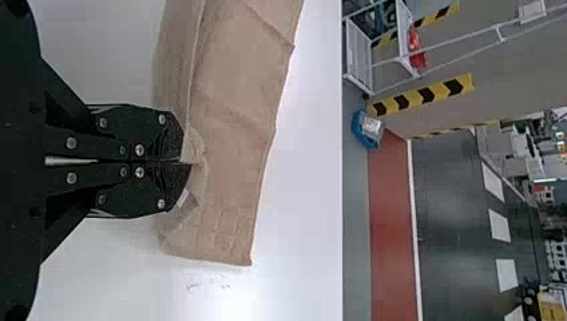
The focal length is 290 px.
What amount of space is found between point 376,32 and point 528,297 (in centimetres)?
777.7

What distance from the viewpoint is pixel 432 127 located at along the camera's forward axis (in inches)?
106.33

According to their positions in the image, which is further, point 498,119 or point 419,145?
point 419,145

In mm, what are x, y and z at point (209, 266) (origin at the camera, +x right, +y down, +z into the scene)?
(-100, 137, 370)

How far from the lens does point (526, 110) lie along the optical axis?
2.29 metres

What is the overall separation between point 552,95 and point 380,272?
1784 mm

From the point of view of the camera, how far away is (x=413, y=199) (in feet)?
9.81

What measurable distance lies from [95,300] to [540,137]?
12.62 meters

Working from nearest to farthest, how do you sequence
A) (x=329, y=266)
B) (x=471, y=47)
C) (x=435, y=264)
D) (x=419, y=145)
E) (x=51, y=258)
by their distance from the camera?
1. (x=51, y=258)
2. (x=329, y=266)
3. (x=471, y=47)
4. (x=435, y=264)
5. (x=419, y=145)

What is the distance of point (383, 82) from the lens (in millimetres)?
2458

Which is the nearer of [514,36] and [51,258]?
[51,258]

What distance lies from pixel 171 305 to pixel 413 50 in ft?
7.47

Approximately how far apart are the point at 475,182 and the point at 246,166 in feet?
19.58

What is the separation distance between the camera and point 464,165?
4872 millimetres

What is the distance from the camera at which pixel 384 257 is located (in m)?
2.33

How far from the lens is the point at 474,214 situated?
15.546ft

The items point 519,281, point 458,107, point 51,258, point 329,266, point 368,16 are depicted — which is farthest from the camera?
point 519,281

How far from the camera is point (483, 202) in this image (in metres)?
5.46

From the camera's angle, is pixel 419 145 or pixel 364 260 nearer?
pixel 364 260

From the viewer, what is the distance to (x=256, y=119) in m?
0.44

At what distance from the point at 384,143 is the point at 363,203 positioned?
750 mm

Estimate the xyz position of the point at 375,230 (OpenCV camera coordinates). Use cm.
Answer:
(69.0, 56.5, 229.2)

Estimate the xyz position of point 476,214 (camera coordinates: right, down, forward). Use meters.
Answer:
(3.204, 0.939, 4.888)
